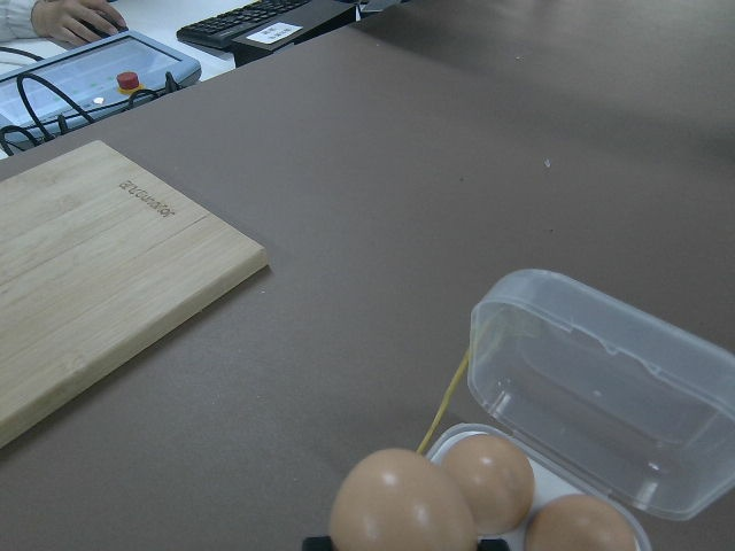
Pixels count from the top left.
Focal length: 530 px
The actual distance between the small smooth tan-brown egg at (402, 511) and the surface at (225, 215) is close to 35.0 cm.
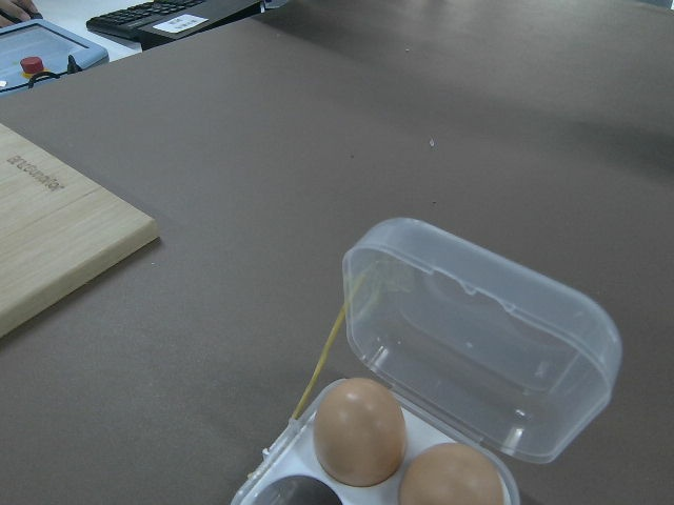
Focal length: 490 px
The actual distance between the surface at (149, 382) and the lid at (484, 337) is close to 18.7 cm.
